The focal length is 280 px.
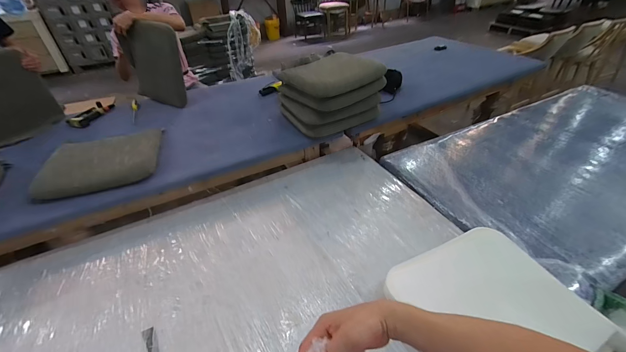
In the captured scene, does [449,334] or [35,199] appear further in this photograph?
[35,199]

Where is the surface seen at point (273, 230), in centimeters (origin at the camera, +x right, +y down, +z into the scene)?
(-15.3, 21.2, 111.4)

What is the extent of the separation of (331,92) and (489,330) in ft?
3.456

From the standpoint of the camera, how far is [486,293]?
0.931 metres

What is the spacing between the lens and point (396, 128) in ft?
5.302

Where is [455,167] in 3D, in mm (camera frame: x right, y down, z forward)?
(681, -43, 1363)

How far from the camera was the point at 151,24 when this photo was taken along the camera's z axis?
1.470m

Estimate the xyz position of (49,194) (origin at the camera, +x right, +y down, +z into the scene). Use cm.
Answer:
(-98.7, 6.8, 106.7)

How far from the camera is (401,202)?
118.1 centimetres

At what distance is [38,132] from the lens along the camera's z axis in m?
1.553

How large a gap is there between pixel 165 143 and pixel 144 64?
642 mm

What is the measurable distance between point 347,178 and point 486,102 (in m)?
1.400

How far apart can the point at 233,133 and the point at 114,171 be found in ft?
1.802

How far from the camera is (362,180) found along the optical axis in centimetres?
133.5

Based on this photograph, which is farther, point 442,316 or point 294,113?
point 294,113

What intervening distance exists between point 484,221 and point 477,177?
0.278m

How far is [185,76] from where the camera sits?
2.135m

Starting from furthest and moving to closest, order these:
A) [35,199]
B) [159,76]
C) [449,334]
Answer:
[159,76] > [35,199] > [449,334]

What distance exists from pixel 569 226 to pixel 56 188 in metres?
1.938

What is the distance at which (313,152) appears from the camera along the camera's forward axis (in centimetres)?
146.0

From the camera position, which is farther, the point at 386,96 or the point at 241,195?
the point at 386,96

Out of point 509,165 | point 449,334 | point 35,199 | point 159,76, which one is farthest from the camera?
point 159,76

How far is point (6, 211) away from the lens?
1061 mm
